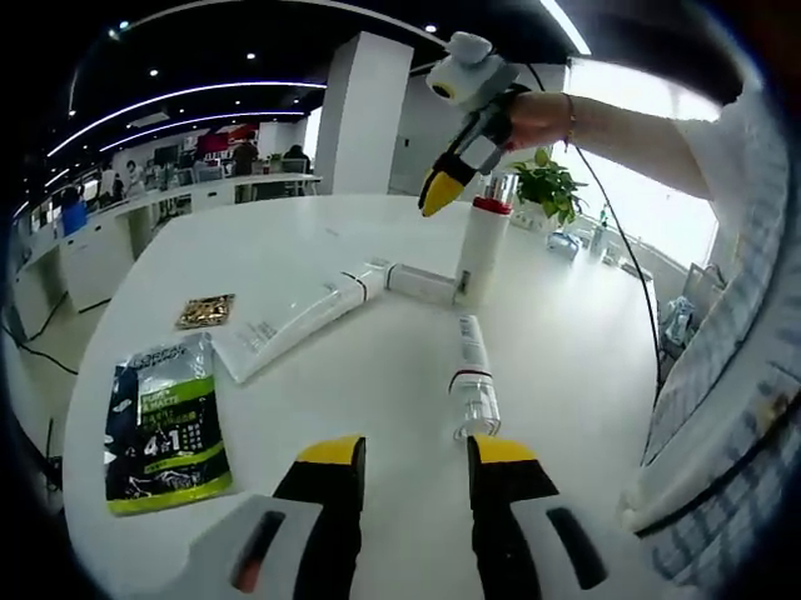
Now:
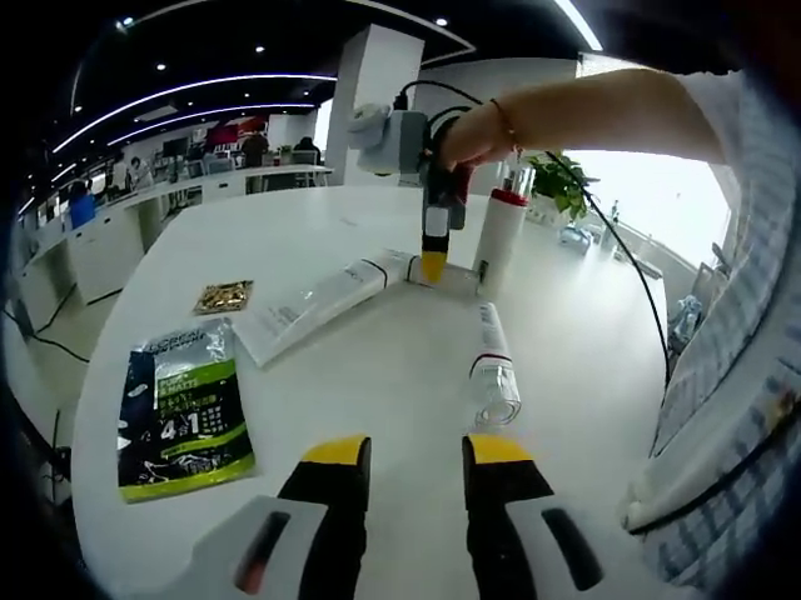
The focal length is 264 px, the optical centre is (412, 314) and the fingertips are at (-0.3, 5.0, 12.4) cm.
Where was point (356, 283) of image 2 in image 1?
[334, 297]
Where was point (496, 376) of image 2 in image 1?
[475, 393]
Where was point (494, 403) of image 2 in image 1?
[473, 421]
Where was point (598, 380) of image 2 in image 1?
[587, 387]
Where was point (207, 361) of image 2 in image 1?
[187, 378]
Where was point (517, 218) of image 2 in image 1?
[500, 226]
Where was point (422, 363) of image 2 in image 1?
[401, 377]
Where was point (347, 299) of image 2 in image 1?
[327, 313]
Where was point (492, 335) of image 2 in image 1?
[472, 350]
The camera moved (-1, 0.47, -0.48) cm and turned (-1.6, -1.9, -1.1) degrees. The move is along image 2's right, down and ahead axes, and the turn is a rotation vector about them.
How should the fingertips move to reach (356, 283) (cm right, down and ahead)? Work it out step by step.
In image 1: (334, 297)
Lens distortion: too large to triangulate
Depth by eye ~ 24.7 cm
Right of the camera ~ -5.4 cm
Down from the camera ~ -3.0 cm
Offset = (right, down, depth) - fingertips = (-5.4, -3.0, 24.7) - (-0.3, 5.0, 12.4) = (-5.1, -8.0, 12.3) cm
Between the fingers? no
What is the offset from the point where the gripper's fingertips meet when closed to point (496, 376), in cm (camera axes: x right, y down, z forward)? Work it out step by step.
In image 1: (475, 393)
Lens distortion: small
Without the rotation = (475, 393) rotated by (1.6, 1.9, 1.1) degrees = (482, 387)
Disparity in x = 482 - 496 = -14 px
Pixels from centre = 482 - 412 = 70 px
Depth = (focal length * move right - pixels from centre * move ahead) / disparity = (264 * (-1) - 70 * (-0.48)) / (-14) = (-264 - (-33.6)) / (-14) = -230.4 / (-14) = 16.5 cm
Right of the camera ~ 5.5 cm
Down from the camera ~ 4.1 cm
Offset = (right, down, depth) - fingertips = (5.5, 4.1, 16.5) - (-0.3, 5.0, 12.4) = (5.8, -0.9, 4.1) cm
Between the fingers? no
